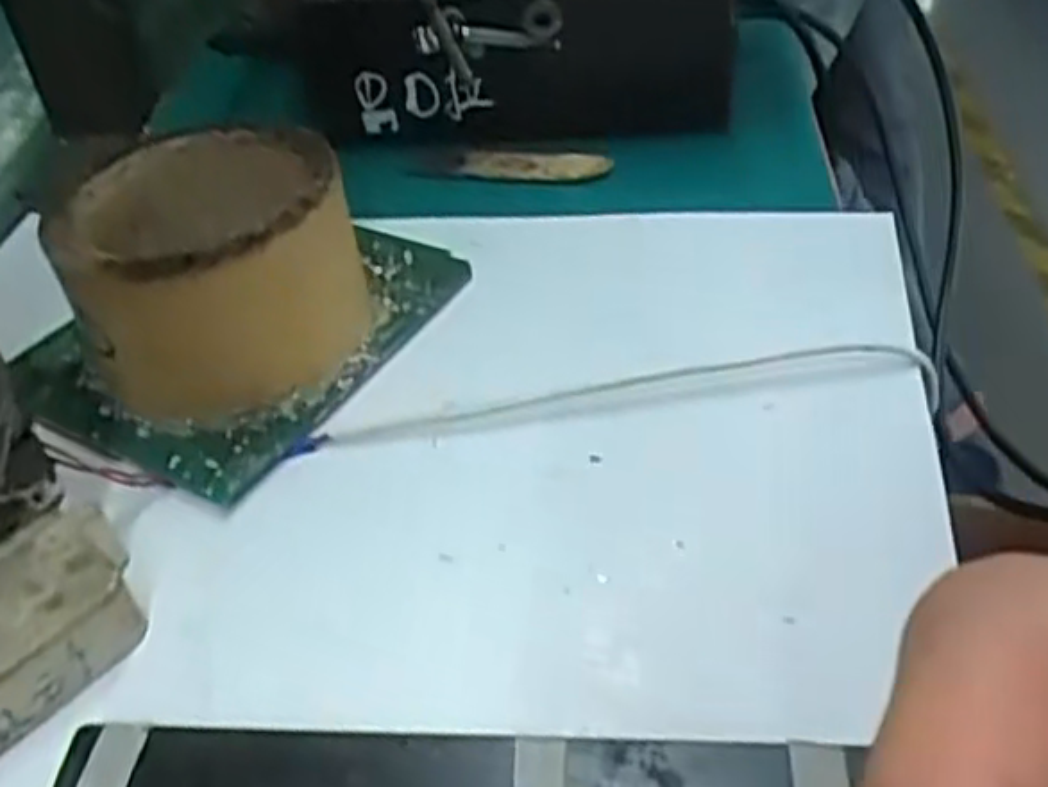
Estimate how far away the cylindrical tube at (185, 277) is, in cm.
37.8
